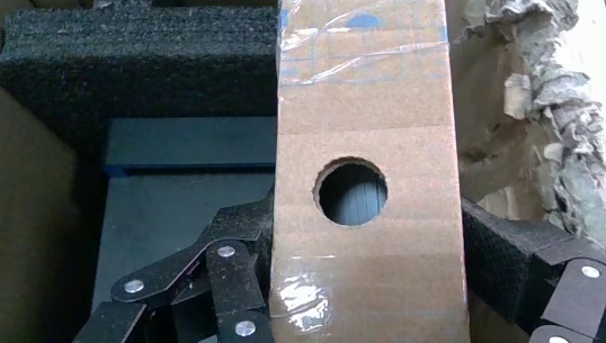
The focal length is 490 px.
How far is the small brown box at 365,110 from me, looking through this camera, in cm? 13.1 centimeters
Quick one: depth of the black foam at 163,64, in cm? 34.1 centimeters
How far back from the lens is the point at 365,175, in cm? 13.4 centimeters
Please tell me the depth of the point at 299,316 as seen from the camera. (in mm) 119 millimeters
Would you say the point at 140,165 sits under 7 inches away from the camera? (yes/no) no
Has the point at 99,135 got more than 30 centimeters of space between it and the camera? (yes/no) yes
